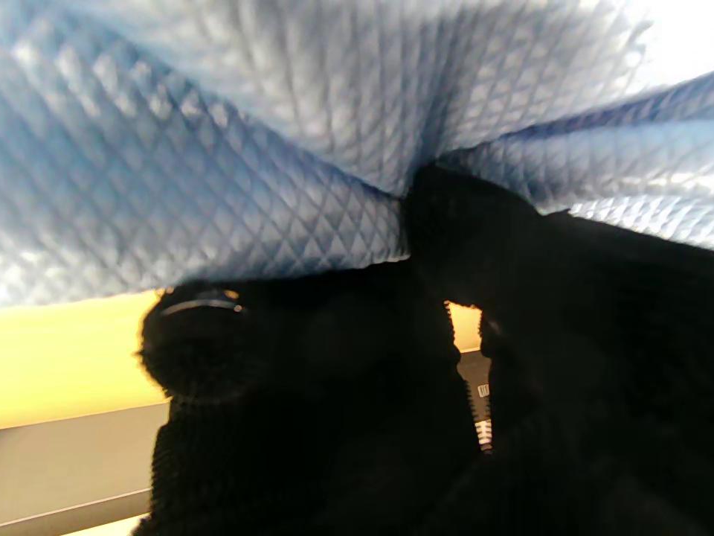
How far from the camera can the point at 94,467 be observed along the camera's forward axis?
55.3 cm

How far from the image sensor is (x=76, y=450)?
558mm

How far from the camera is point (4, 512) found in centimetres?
52.7

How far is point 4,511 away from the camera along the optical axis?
527 millimetres

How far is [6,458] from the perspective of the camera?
54.8 cm
